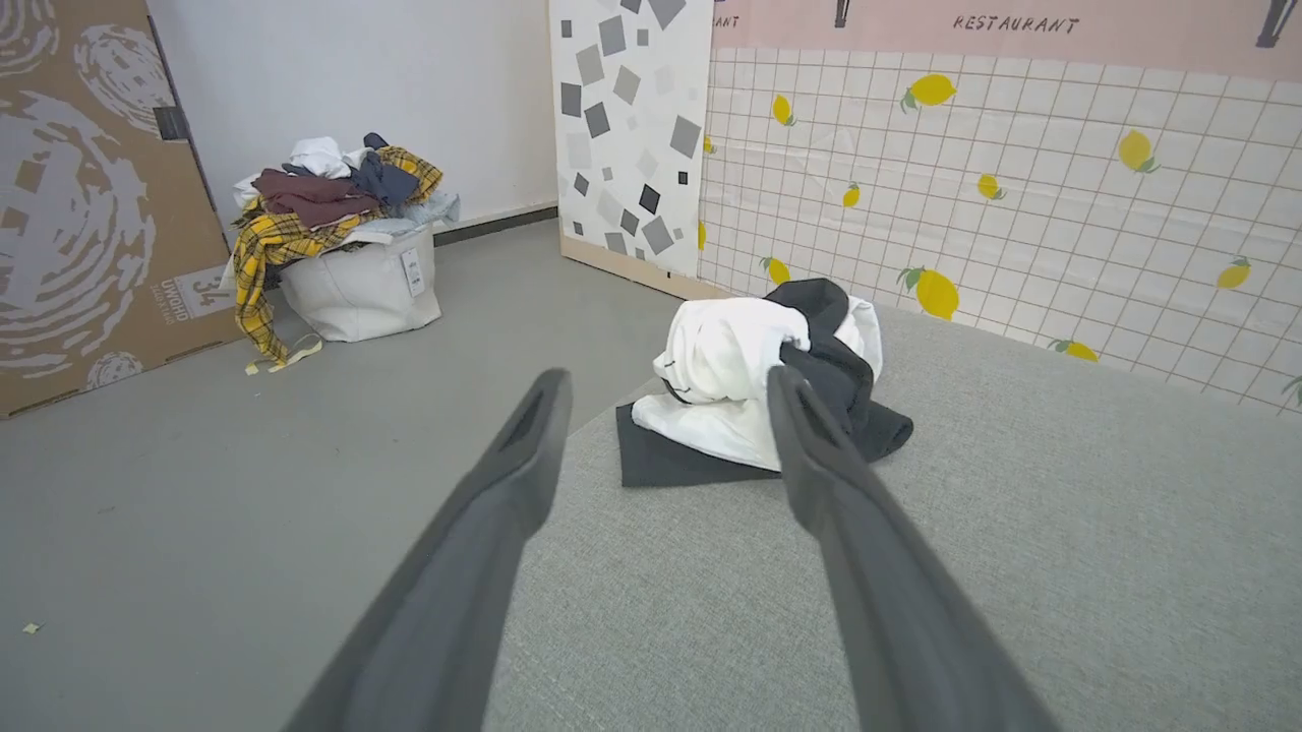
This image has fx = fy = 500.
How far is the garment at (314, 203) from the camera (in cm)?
105.0
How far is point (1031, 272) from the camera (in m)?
0.881
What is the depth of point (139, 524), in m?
0.764
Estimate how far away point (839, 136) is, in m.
1.014
